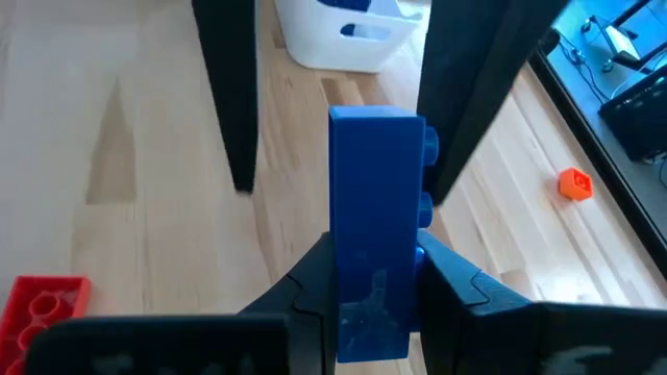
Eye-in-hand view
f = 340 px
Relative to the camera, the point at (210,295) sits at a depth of 23.8 cm.
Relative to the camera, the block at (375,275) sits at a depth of 8.5 cm.
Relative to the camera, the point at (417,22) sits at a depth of 35.9 cm.
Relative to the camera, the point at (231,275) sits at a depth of 25.0 cm.
